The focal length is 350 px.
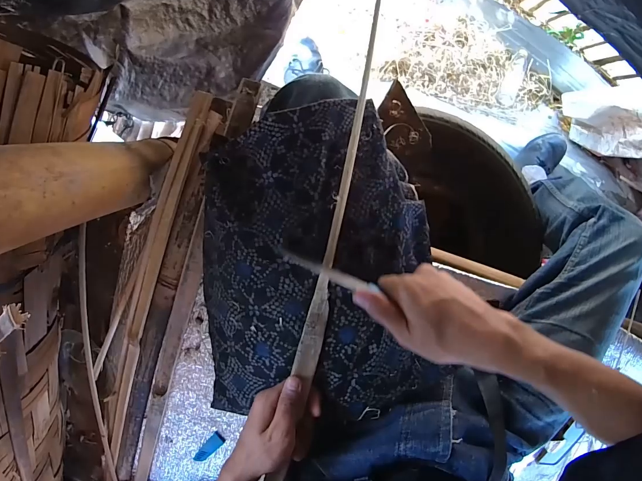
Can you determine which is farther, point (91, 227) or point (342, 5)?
point (342, 5)

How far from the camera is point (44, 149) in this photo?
0.216m

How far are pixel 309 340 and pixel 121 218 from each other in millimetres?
356

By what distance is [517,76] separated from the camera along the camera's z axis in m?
0.880

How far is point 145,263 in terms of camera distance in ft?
1.436

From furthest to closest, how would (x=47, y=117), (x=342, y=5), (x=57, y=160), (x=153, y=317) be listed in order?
1. (x=342, y=5)
2. (x=153, y=317)
3. (x=47, y=117)
4. (x=57, y=160)

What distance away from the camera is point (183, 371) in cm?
50.1

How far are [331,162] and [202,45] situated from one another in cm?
37.5

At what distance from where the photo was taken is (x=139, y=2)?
44.4cm

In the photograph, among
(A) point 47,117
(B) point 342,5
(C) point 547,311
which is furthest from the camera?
(B) point 342,5

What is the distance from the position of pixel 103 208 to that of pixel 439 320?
31.9 cm

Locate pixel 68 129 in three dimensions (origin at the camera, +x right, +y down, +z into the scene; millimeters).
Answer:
(-271, -112, 296)

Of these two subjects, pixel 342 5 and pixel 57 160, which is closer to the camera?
pixel 57 160

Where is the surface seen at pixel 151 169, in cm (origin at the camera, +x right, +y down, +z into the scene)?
(-19.1, -7.7, 36.1)

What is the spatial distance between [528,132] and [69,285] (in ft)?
3.993

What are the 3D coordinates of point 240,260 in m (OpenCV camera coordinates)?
(-0.076, 0.020, 0.333)

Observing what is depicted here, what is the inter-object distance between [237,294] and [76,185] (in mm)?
184

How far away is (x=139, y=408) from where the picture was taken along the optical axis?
51.2cm

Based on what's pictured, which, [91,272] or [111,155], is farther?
[91,272]

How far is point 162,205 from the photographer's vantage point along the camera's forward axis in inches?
16.16

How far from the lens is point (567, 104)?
83.1 centimetres

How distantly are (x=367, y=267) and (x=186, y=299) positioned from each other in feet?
0.866

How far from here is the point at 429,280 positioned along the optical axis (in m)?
0.301
